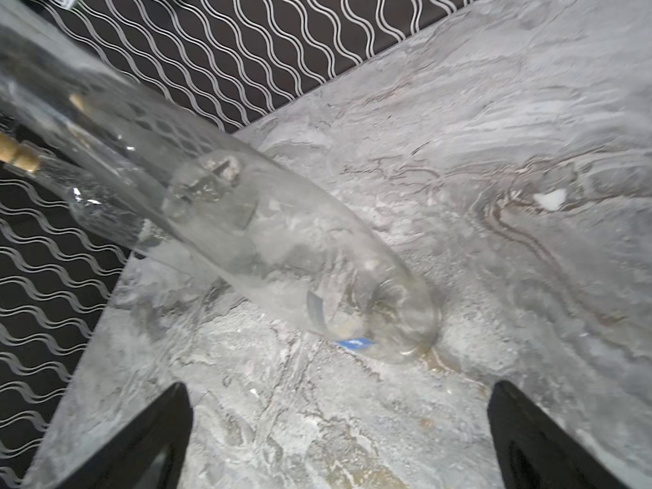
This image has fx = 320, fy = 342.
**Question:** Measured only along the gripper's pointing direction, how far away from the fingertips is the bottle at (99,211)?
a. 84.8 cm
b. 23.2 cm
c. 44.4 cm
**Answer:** b.

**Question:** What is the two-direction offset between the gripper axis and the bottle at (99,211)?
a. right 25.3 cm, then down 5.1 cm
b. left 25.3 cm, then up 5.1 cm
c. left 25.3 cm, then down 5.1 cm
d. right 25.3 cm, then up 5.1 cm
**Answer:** c.

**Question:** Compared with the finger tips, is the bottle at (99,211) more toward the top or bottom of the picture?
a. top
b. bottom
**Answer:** a.

